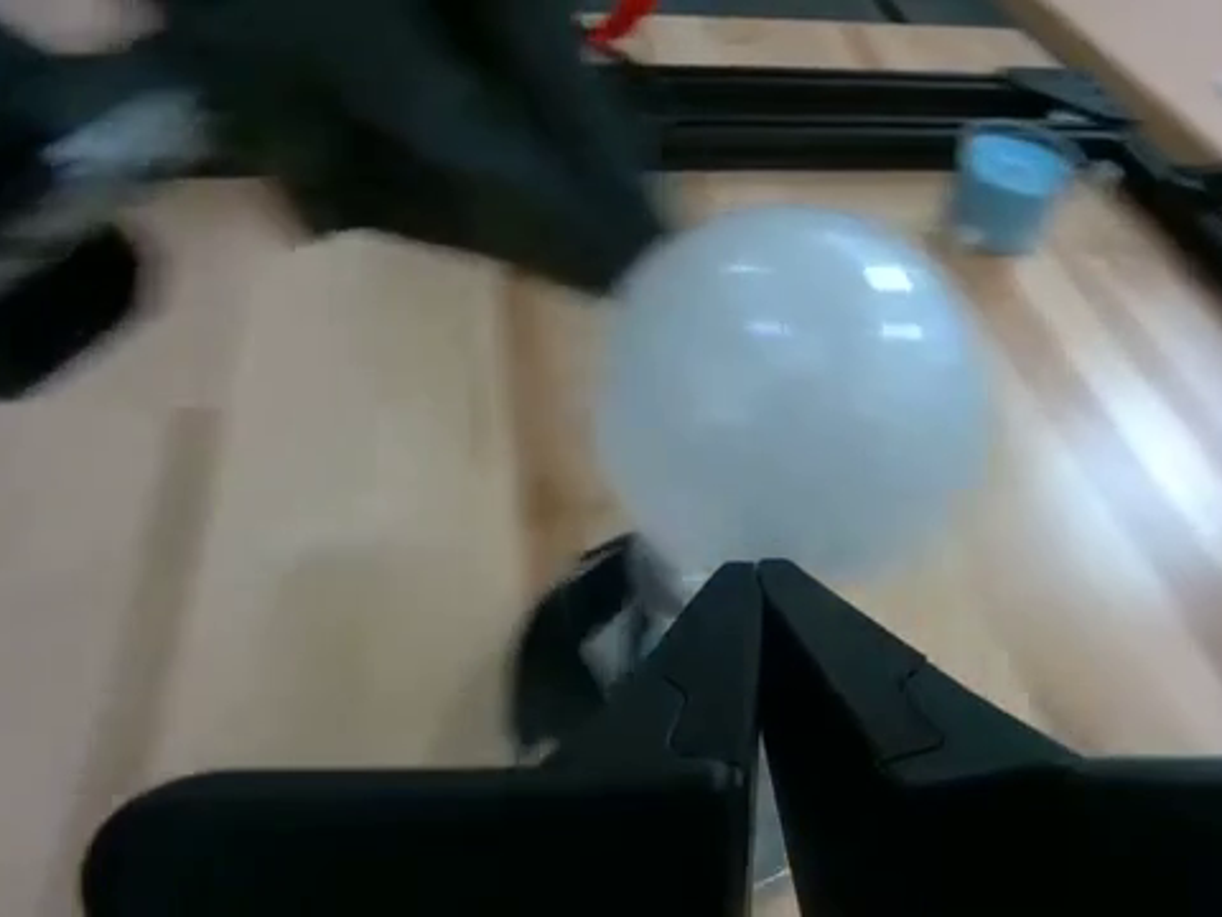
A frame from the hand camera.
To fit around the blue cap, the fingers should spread 4.6 cm.
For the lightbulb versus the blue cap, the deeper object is the blue cap.
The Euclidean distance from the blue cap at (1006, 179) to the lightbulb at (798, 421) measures 29.7 cm.
